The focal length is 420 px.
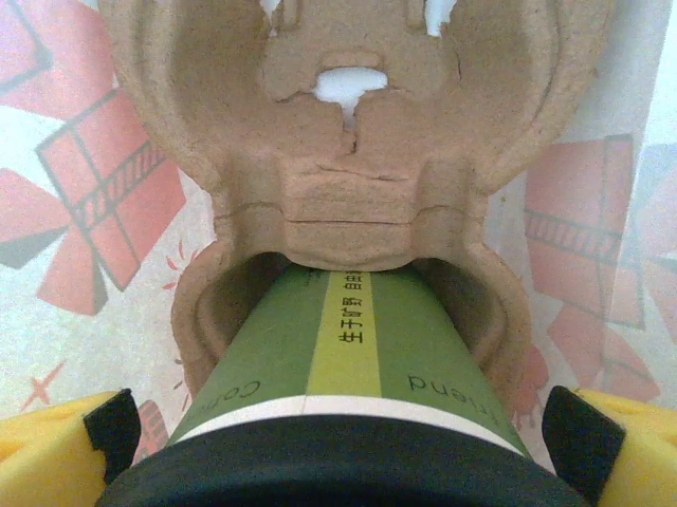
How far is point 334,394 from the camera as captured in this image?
0.207 feet

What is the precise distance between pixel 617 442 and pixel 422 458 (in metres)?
0.041

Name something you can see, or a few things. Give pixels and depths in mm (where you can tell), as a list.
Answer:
- brown pulp carrier (349,201)
- black lid (339,475): 50 mm

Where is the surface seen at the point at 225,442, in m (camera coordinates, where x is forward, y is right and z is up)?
(0.055, -0.014, -0.025)

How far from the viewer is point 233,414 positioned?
0.210 ft

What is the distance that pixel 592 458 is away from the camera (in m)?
0.077

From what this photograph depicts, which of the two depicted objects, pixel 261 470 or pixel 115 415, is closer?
pixel 261 470

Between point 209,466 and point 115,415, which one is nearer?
point 209,466

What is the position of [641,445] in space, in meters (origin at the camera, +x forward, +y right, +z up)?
(0.065, 0.048, -0.030)

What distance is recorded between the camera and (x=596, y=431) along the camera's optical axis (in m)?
0.075

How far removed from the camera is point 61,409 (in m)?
0.080

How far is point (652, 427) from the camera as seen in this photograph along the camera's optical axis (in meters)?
0.070

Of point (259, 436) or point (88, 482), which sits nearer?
point (259, 436)

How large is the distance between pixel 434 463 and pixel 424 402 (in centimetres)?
1.2

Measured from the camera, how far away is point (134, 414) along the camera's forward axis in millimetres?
93

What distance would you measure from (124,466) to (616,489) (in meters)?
0.095

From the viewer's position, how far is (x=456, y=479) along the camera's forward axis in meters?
0.050
